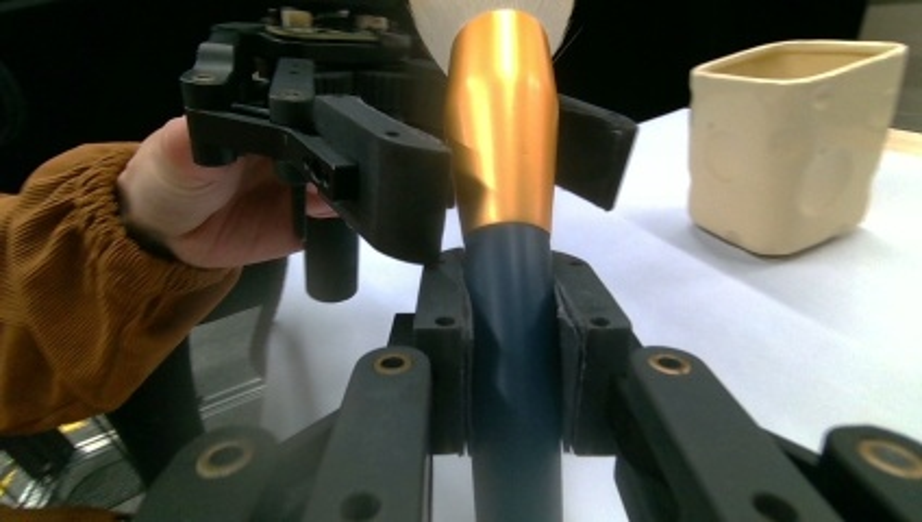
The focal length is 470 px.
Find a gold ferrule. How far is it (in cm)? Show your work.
Position in the image: (501, 103)
Opposite edges: (446, 120), (557, 120)
Span in the image = 557 - 446 = 111 px
True span ~ 2.1 cm
Depth = focal length * true span / span in the image = 470 * 2.1 / 111 = 8.9 cm
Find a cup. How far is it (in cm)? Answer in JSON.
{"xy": [794, 96], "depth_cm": 23.5}
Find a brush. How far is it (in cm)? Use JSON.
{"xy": [514, 438], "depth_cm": 7.1}
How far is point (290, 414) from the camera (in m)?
0.261
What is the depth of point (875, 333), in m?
0.224
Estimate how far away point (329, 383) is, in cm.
27.8
